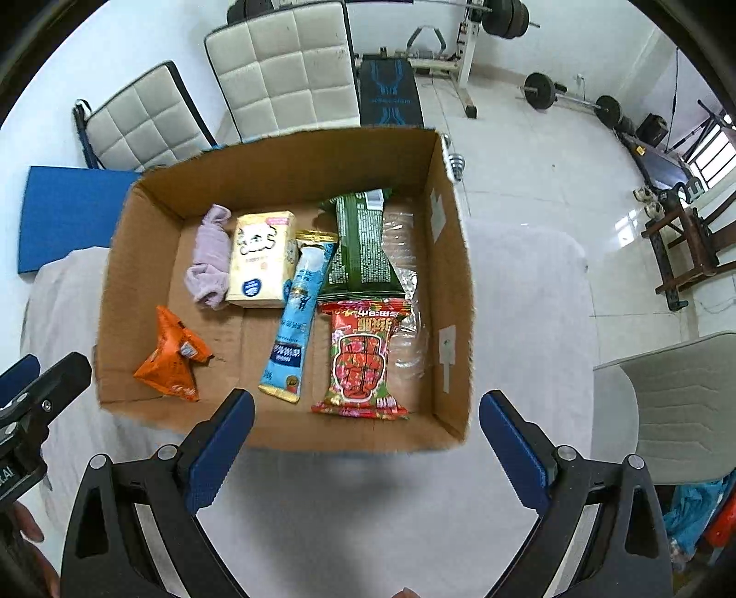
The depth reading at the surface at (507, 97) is one thousand three hundred seventeen millimetres.
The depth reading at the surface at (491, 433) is ninety-six millimetres.
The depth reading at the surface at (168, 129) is five hundred fifty-six millimetres.
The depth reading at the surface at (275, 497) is two hundred forty-five millimetres.
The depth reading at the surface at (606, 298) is nine hundred ninety-four millimetres.
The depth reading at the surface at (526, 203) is one thousand one hundred seventeen millimetres.
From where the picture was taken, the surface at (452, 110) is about one thousand two hundred eighty-three millimetres away.
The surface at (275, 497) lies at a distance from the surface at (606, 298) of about one thousand four hundred fifty-six millimetres.
